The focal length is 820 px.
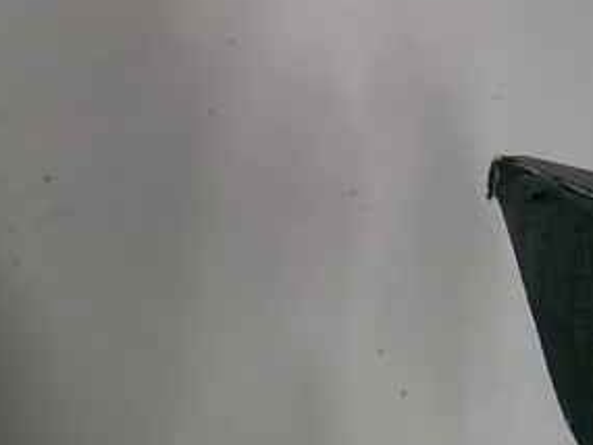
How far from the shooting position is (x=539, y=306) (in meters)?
0.097

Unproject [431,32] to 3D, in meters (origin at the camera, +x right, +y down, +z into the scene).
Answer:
(0.022, -0.031, 0.134)

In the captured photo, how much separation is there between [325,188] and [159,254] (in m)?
0.027

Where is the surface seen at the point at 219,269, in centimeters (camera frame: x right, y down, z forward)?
(-1.1, 0.6, 11.2)

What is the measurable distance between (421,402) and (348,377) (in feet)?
0.036

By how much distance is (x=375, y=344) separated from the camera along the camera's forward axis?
11.7cm

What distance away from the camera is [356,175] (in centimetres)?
12.3

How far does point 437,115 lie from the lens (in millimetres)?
130

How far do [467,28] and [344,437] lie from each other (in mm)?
68

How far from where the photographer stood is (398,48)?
0.132 m

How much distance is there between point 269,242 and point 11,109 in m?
0.040

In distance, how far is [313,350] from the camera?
0.374 ft

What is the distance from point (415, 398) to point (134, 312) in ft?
0.133

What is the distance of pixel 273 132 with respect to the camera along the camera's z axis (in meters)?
0.120

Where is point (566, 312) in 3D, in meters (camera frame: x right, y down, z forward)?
(0.027, 0.009, 0.090)

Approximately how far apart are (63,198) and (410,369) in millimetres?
53

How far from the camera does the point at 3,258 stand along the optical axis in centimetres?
10.1

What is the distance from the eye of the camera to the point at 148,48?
0.383 ft
